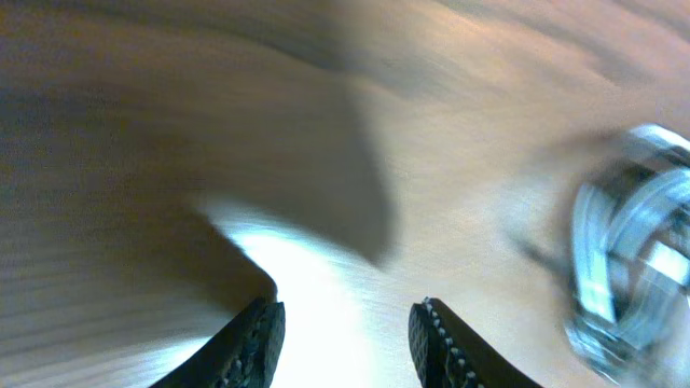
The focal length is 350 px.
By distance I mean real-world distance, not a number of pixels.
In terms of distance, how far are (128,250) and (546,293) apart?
17.0 centimetres

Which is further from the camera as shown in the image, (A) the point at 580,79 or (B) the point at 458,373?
(A) the point at 580,79

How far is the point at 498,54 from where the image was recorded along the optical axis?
10.2 cm

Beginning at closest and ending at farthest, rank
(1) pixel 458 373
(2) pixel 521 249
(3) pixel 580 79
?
(1) pixel 458 373 → (3) pixel 580 79 → (2) pixel 521 249

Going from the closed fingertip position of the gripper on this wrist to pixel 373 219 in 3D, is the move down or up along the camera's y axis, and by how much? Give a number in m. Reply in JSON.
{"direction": "up", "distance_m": 0.026}

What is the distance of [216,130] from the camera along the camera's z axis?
7.5 cm

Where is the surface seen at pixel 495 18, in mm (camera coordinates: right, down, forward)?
(41, -49, 97)

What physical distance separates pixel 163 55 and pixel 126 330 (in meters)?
0.06

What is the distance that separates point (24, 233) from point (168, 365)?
0.05 meters

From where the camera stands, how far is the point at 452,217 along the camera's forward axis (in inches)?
4.62

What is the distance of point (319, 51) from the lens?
7.9 cm

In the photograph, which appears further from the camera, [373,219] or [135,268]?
[373,219]

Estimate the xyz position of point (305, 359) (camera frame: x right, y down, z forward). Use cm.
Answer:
(-1.3, 5.3, 11.1)

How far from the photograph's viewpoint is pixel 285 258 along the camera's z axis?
0.309ft

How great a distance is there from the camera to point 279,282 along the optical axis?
0.316 ft

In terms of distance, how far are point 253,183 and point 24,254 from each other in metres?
0.05

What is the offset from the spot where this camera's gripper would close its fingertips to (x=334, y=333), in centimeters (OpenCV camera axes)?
(-0.3, 1.1, 1.7)

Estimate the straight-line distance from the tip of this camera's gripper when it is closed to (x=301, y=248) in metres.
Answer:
0.02

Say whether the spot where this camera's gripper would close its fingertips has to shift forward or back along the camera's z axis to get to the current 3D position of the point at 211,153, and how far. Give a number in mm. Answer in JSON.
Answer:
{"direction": "back", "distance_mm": 18}

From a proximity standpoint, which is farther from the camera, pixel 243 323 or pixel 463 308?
pixel 463 308

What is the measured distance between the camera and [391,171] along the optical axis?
10.0 cm

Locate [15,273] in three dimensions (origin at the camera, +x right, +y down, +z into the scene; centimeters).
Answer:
(-6.6, 1.6, 6.9)

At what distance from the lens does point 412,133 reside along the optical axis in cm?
9.8

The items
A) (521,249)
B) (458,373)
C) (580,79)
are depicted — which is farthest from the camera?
(521,249)

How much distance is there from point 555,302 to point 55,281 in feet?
0.64

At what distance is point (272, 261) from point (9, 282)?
5.3 cm

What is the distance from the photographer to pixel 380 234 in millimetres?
106
